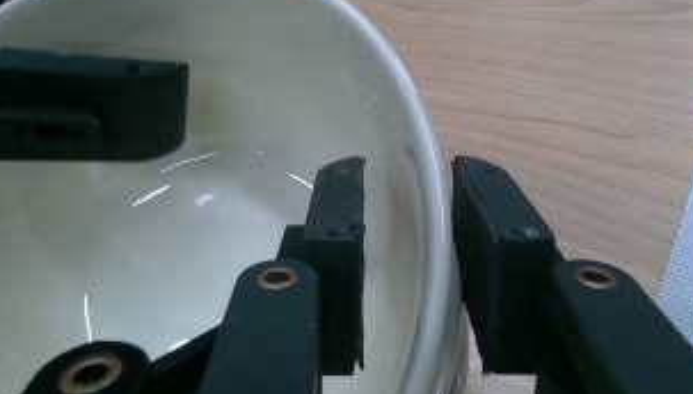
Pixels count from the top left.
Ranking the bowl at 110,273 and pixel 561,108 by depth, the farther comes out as pixel 561,108.
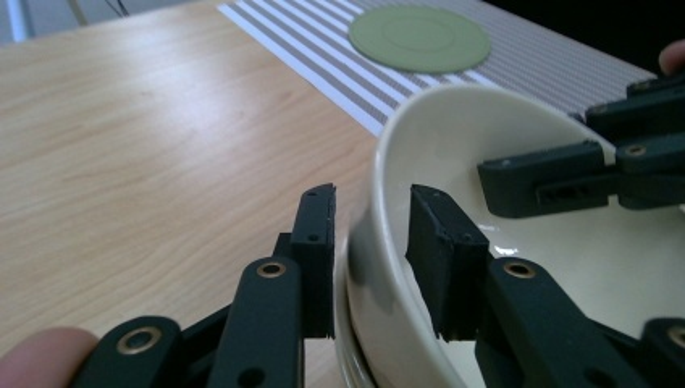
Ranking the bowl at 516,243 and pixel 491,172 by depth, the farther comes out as the bowl at 516,243.
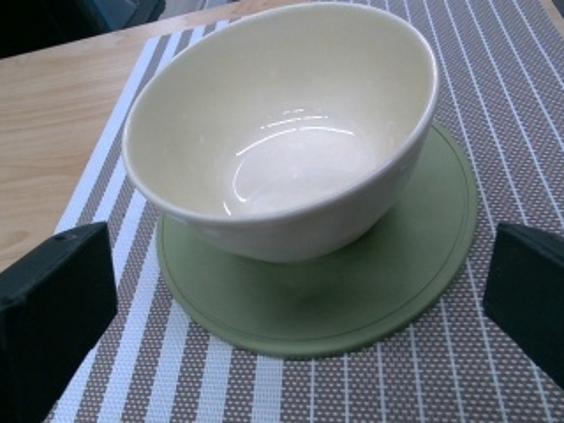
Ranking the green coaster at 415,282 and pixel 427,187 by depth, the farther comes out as pixel 427,187.
